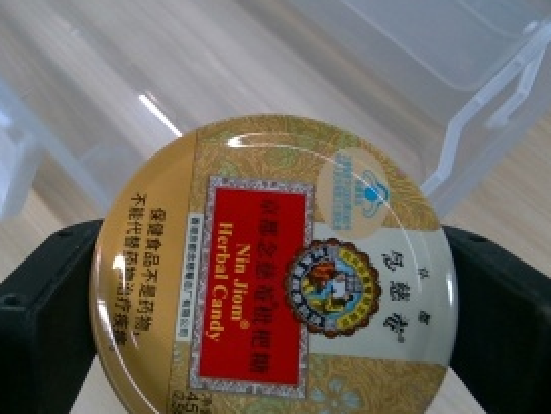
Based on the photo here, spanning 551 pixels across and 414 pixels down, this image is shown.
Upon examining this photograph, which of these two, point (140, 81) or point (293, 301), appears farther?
point (140, 81)

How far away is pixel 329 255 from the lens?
7.2 cm

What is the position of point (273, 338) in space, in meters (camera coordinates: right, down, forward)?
(0.000, 0.020, 0.068)

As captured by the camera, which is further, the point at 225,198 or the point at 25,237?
the point at 25,237

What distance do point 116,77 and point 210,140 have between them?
236mm

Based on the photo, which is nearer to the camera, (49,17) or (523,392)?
(523,392)

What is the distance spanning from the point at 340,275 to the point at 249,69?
0.252 metres

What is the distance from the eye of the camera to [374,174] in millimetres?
77

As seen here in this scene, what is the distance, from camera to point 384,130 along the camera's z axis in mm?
300

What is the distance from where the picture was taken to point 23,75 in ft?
0.881

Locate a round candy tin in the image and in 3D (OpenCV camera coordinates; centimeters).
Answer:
(275, 297), at (0.0, 1.4, 7.0)

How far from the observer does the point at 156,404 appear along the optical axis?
0.208 ft

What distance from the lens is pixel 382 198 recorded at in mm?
76

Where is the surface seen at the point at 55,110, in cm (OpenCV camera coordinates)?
(-13.9, -6.2, 26.3)

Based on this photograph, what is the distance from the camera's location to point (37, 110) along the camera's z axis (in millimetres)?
261

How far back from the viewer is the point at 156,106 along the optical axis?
0.909 feet

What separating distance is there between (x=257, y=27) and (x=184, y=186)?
0.271 metres

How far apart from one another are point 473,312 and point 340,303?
0.028 meters
